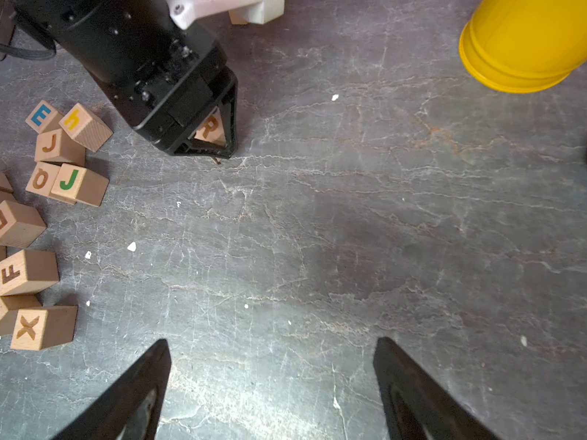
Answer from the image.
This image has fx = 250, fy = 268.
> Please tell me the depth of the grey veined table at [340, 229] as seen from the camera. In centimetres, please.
21.9cm.
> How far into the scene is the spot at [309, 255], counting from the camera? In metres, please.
0.216m.
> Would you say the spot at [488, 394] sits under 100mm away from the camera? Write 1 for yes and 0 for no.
0
